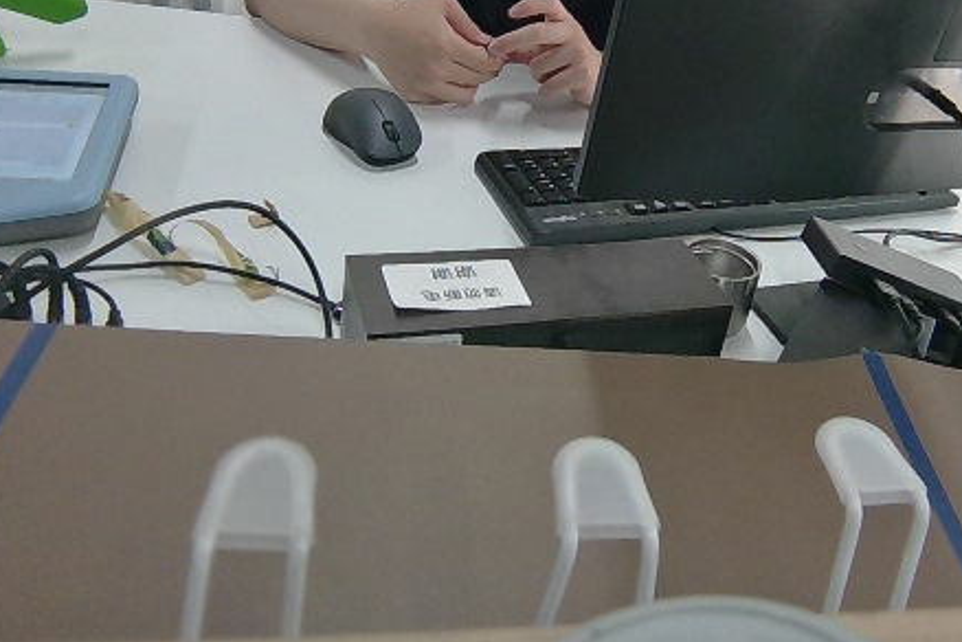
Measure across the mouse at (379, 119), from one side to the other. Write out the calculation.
Real span ~ 6.6 cm
Edges: (351, 153), (398, 97)
Span in the image = sqrt((398 - 351)**2 + (153 - 97)**2) = 73 px
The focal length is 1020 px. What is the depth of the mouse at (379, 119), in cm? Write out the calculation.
Depth = focal length * real span / span in the image = 1020 * 6.6 / 73 = 92.2 cm
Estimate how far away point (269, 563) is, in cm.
36.5
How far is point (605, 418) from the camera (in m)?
0.465
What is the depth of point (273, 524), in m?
0.187
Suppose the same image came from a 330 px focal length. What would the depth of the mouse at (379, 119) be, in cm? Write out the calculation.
Depth = focal length * real span / span in the image = 330 * 6.6 / 73 = 29.8 cm
